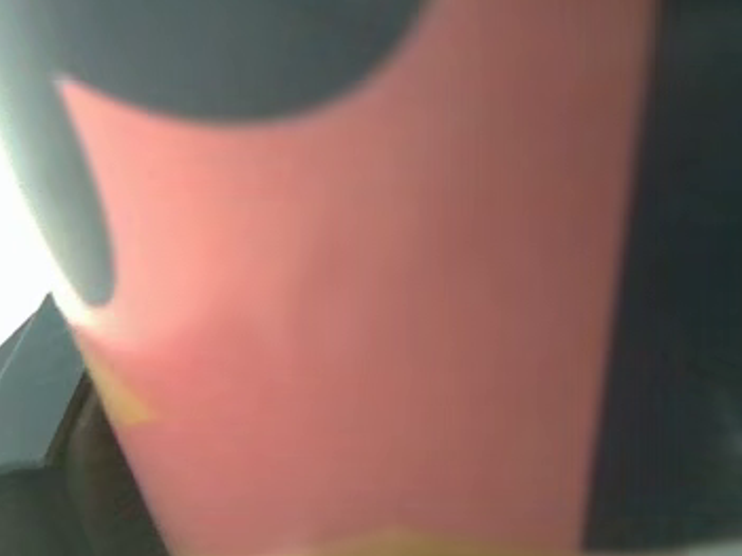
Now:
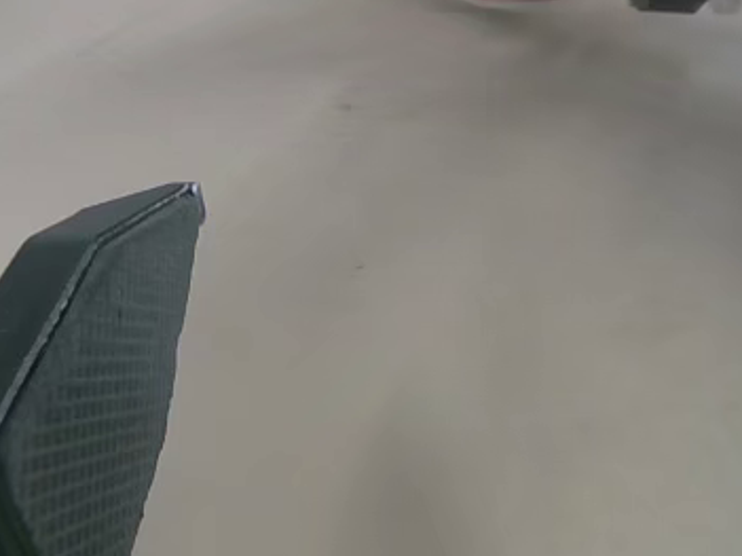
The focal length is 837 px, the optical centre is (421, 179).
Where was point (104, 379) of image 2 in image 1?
on the gripper
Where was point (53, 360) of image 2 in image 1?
on the gripper
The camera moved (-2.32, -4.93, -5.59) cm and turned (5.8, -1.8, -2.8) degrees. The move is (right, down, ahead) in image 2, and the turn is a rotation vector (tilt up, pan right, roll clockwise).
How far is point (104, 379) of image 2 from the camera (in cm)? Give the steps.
Same point in image 1: it moves with the camera, so can't triangulate
Estimated depth ≈ 7.0 cm
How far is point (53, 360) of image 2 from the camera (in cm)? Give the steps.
Same point in image 1: it moves with the camera, so can't triangulate
Estimated depth ≈ 6.3 cm
